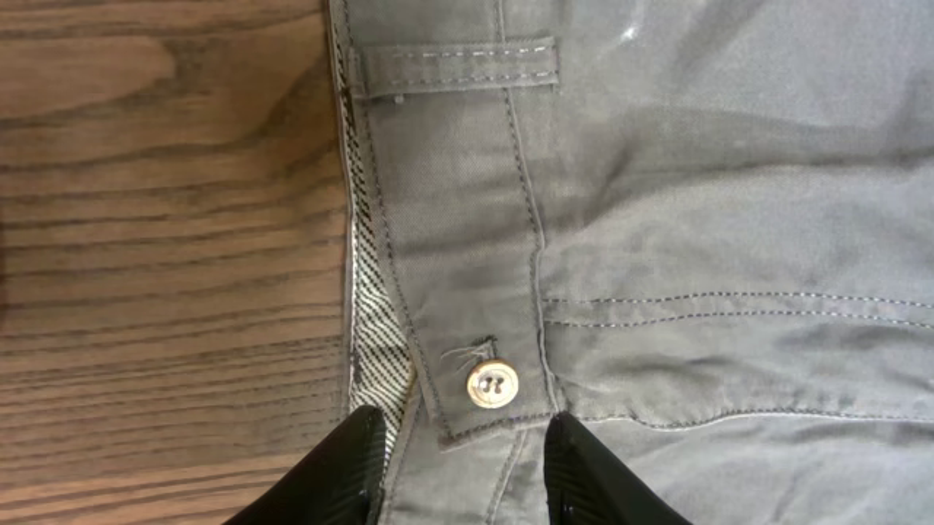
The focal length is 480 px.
**Question:** By how much should the gripper move forward to bring its tips level with the pale button at (493, 379)?
**Answer:** 4.7 cm

**Question:** Sideways move to line up with the pale button at (493, 379), please.
**Answer:** 0.9 cm right

